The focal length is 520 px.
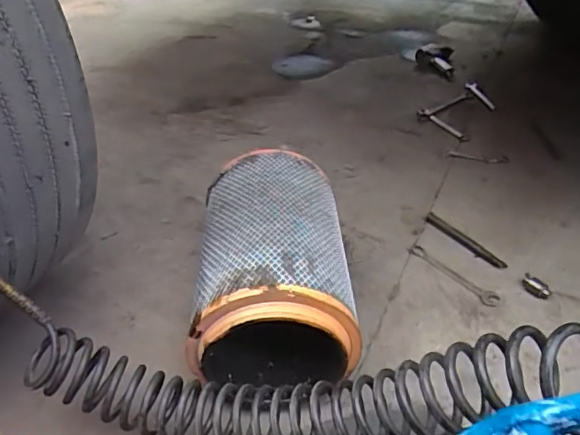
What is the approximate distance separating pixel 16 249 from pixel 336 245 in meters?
0.497

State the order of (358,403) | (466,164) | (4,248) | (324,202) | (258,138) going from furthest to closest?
(258,138), (466,164), (324,202), (4,248), (358,403)

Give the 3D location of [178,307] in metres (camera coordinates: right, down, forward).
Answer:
(-0.234, 0.190, 1.090)

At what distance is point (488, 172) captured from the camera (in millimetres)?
1442

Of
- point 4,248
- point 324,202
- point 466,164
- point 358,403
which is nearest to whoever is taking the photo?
point 358,403

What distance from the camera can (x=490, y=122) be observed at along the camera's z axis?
1.694 metres

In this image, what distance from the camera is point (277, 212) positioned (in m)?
0.895

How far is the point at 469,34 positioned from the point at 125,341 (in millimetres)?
2170

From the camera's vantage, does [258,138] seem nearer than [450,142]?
No

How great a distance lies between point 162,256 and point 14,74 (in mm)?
668

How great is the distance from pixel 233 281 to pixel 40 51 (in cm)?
40.5

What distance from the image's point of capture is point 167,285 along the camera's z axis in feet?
3.768

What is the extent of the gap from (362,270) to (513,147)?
66.8 cm

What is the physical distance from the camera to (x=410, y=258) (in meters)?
1.185

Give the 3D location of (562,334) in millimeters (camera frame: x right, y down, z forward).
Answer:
(241, 104, 459)

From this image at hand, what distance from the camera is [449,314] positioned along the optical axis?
1.079m

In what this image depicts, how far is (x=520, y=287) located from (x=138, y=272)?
33.22 inches

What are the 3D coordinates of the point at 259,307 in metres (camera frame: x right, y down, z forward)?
(-0.044, 0.130, 0.750)

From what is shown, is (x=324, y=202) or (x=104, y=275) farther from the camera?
(x=104, y=275)

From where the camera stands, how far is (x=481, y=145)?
5.124 feet

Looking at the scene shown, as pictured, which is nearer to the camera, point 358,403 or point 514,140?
point 358,403

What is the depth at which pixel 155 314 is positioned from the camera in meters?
1.085

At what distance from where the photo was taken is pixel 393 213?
4.456 feet
